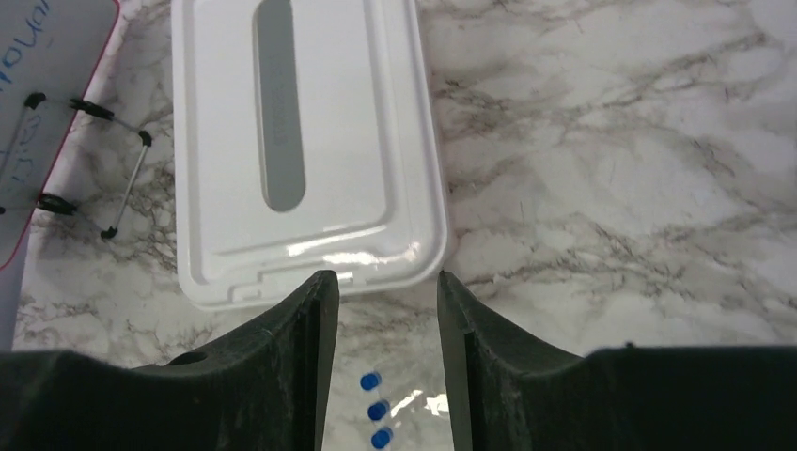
(1) left or right for the tubes @ (376, 410)
A) left
B) right
Solution: A) left
(2) How far away along the pointing direction is the tubes @ (376, 410) from the gripper fingertips?
A) 2.4 centimetres
B) 1.5 centimetres
C) 3.9 centimetres
Solution: C) 3.9 centimetres
